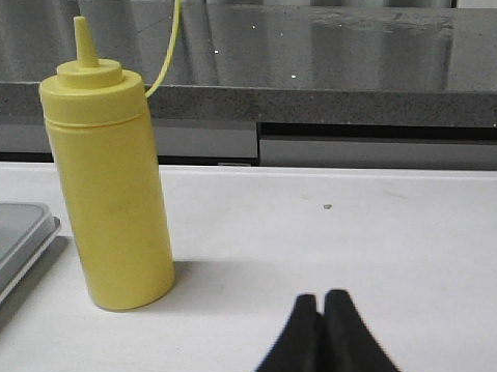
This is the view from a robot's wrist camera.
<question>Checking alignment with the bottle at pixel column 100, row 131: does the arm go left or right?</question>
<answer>left</answer>
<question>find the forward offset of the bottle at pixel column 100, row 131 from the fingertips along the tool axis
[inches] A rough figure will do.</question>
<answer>8</answer>
